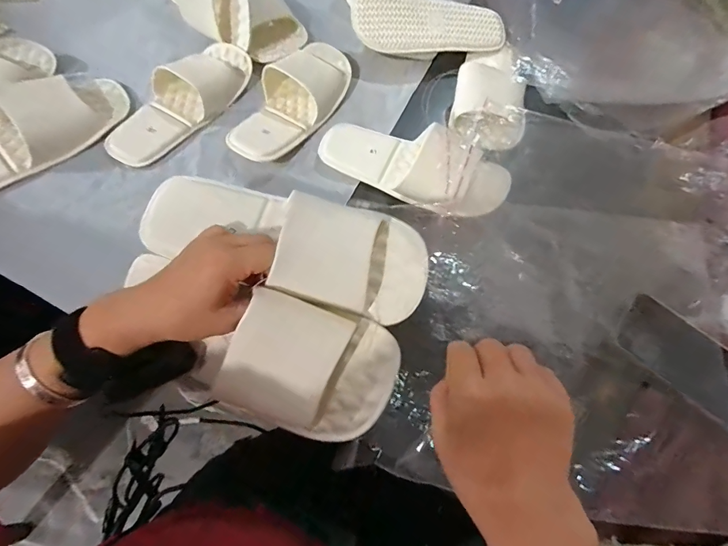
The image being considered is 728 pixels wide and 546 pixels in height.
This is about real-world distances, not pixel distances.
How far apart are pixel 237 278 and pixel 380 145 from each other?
0.306 m

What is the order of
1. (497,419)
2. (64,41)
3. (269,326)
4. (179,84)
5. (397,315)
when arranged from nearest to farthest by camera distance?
(497,419) → (269,326) → (397,315) → (179,84) → (64,41)

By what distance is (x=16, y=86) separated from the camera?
0.498m

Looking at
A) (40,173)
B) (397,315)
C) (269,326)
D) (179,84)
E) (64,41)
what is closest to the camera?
(269,326)

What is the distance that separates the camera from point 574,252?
423 mm

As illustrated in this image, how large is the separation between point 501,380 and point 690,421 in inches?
10.70

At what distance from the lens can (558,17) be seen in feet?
1.971

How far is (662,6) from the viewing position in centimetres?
58.3

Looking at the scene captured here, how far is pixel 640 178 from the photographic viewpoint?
511 mm

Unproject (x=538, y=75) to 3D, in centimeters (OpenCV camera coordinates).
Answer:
(25.0, -28.2, 54.1)

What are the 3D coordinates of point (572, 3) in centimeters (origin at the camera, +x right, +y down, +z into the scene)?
(33.1, -42.8, 60.1)

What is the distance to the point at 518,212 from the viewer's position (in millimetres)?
463

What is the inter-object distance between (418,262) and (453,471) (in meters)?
0.174

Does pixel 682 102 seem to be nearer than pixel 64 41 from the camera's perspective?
Yes

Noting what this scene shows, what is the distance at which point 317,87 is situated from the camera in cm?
52.6

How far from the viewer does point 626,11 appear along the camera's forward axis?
59.0cm

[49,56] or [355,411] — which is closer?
[355,411]

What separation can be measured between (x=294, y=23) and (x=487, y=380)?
2.018ft

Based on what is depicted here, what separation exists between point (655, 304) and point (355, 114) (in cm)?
44.4

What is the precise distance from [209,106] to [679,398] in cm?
65.3

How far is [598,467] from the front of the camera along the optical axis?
35.4cm

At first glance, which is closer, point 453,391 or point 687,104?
point 453,391

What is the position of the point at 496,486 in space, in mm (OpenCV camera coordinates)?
(77, 124, 219)
